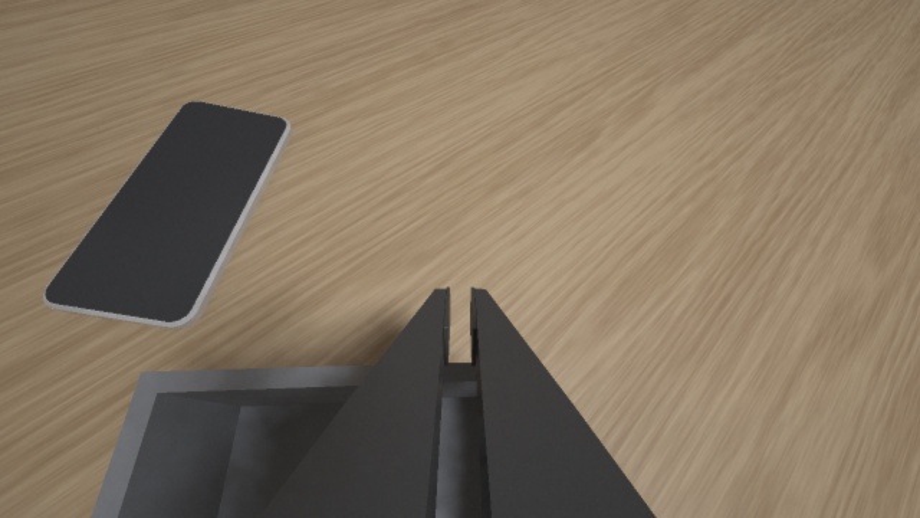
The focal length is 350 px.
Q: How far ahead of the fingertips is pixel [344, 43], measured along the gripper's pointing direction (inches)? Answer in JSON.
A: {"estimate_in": 9}
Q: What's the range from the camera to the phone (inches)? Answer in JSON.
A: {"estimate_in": 8}
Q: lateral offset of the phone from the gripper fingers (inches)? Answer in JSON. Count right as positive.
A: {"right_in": -6}
